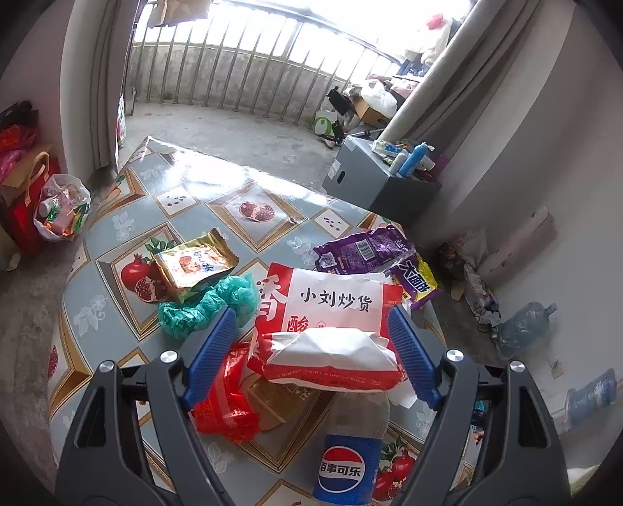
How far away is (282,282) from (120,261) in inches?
8.78

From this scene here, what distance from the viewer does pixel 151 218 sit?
0.306m

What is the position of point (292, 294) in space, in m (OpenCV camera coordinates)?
(-0.023, 0.052, 0.263)

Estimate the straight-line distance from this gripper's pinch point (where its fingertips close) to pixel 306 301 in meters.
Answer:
0.132

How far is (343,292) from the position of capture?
0.271m

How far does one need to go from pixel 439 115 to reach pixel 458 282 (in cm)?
103.4

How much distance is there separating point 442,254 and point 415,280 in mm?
1104

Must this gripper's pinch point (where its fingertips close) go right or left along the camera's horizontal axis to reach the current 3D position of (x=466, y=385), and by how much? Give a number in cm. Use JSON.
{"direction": "right", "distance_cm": 5.0}

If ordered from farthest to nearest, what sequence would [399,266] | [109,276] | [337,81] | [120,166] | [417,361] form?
[337,81] → [120,166] → [399,266] → [109,276] → [417,361]

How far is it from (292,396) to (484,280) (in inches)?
66.74

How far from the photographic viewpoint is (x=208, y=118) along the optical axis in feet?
5.189

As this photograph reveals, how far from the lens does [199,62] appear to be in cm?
139.1

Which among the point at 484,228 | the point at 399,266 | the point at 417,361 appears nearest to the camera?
the point at 417,361

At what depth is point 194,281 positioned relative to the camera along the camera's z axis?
24.9 cm

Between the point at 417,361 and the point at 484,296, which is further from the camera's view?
the point at 484,296

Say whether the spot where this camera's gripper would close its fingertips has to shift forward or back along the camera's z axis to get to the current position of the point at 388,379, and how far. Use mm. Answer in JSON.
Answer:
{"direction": "forward", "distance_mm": 25}

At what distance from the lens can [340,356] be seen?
15.1 centimetres

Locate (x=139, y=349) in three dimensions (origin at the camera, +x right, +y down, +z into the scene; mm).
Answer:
(-189, 111, 193)

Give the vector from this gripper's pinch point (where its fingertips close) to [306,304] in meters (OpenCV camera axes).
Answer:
(-0.007, 0.027, 0.128)

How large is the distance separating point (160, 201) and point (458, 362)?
1.380 ft

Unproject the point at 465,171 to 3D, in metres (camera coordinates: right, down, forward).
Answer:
(0.923, -0.462, 1.182)

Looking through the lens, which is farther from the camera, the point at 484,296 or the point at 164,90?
the point at 164,90

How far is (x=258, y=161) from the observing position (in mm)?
1395

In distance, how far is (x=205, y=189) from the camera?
392 mm

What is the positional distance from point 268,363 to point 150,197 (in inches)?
13.58

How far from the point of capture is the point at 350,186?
1163mm

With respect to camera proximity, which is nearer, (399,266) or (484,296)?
(399,266)
